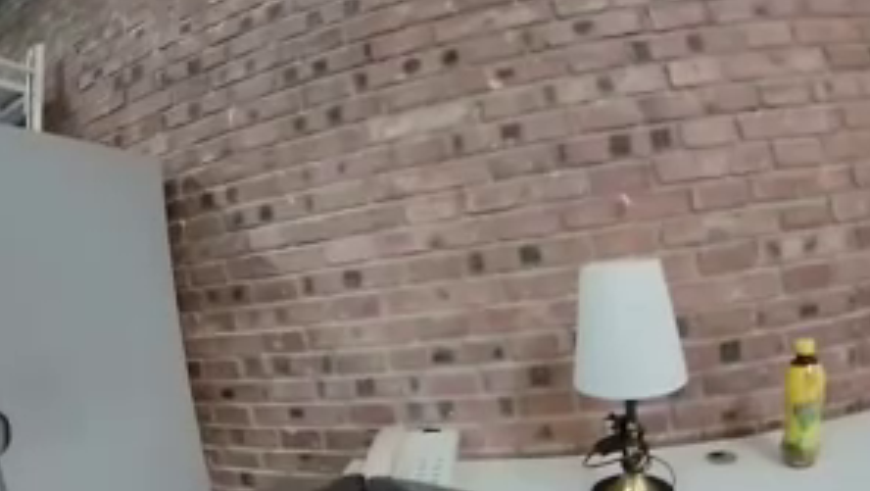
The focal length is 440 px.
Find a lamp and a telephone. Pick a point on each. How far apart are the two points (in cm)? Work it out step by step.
Lamp: at (633, 357), depth: about 52.2 cm
Telephone: at (421, 457), depth: about 79.3 cm
Difference in the image plane: about 34.9 cm
Depth difference = 79.3 - 52.2 = 27.1 cm
Straight-line distance = sqrt(difference in the image plane^2 + depth difference^2) = sqrt(34.9^2 + 27.1^2) = 44.2 cm
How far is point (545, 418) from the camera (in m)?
0.816
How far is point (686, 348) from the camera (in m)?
0.733
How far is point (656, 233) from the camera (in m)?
0.745
